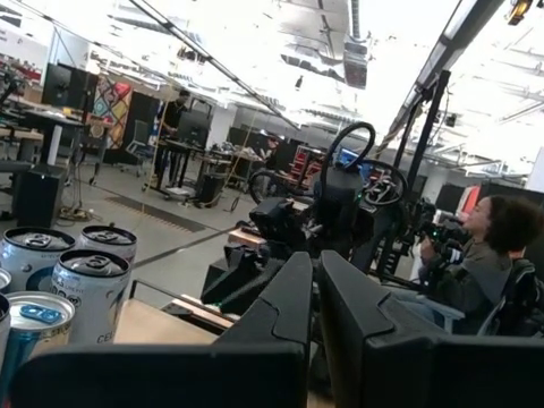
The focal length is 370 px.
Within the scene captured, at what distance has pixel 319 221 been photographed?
17.97 inches

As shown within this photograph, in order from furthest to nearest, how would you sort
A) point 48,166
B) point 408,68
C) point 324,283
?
point 408,68, point 48,166, point 324,283

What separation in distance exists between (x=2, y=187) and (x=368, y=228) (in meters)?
3.968

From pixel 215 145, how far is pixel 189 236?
180.8 centimetres

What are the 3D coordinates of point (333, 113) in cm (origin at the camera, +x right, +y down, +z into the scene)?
(89.0, -129.3, 527.2)

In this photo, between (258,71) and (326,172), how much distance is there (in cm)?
517.5

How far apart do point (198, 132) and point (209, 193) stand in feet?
3.071

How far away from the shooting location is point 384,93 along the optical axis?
5107 millimetres

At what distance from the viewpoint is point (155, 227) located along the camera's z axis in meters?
4.279

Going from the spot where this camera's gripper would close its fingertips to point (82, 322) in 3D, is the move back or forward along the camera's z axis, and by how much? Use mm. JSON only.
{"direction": "forward", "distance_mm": 173}

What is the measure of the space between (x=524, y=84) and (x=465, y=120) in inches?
29.54

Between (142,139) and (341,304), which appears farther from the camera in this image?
(142,139)

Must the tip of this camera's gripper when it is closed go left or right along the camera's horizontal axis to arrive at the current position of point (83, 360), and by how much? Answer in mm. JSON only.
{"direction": "left", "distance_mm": 31}

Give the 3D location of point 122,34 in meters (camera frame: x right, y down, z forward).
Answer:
(-2.101, -2.391, 5.207)

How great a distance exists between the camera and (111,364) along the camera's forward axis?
0.036 meters

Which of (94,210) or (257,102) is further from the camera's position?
(257,102)

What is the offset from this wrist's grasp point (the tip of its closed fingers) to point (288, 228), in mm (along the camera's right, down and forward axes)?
(7, 9, 322)

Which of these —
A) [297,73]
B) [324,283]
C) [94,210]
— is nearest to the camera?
[324,283]

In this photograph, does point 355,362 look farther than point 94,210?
No

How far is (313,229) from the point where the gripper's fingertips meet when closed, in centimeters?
35.1

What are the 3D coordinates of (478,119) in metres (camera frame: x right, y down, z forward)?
(2.701, -1.102, 4.722)

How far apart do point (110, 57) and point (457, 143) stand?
16.277 ft

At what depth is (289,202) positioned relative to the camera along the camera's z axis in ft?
1.406

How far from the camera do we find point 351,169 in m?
0.468

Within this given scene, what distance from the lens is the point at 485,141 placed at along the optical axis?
4747 millimetres

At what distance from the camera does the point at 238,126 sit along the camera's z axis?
5580 millimetres

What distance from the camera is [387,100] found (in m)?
5.121
